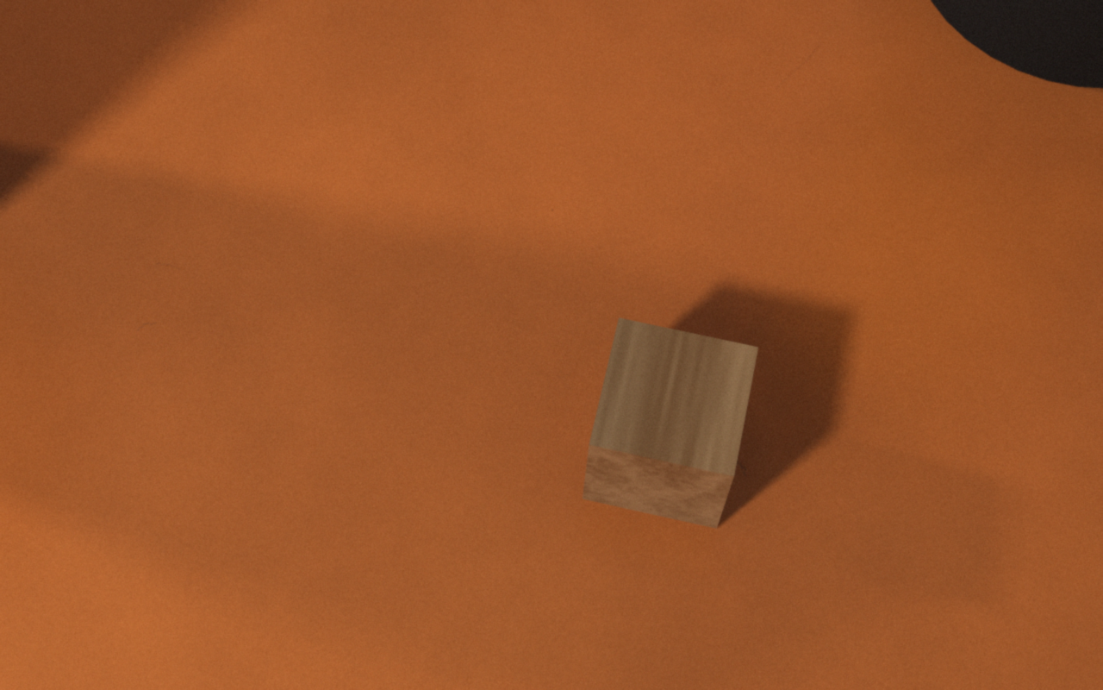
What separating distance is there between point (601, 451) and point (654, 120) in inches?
3.59

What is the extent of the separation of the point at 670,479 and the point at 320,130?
0.367 feet

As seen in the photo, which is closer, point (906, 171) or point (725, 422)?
point (725, 422)

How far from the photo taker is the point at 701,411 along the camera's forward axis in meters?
0.292

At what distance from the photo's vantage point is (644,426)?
0.290 m

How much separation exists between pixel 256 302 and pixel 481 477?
0.059 metres

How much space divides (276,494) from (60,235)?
0.240 ft

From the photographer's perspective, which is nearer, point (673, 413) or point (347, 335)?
point (673, 413)

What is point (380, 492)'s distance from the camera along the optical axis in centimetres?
31.1

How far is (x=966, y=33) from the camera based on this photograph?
1.185 ft

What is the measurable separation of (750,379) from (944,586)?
0.179ft

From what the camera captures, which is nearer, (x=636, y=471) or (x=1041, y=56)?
(x=636, y=471)

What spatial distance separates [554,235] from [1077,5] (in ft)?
0.382

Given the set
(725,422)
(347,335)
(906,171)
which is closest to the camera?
(725,422)

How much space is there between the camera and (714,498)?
11.68 inches

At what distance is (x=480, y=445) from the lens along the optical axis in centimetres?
31.6

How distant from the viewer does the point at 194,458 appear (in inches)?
12.32

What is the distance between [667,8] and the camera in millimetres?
364

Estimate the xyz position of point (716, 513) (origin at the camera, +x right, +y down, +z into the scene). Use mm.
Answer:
(30, 31, 303)

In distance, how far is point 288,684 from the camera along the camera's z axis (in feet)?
0.964

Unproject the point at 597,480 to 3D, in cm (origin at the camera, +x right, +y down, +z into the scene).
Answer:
(0.8, 2.5, 30.2)

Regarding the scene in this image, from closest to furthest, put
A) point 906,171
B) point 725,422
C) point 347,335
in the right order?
point 725,422 < point 347,335 < point 906,171

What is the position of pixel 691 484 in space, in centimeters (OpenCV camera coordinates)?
(2.5, 2.5, 29.4)
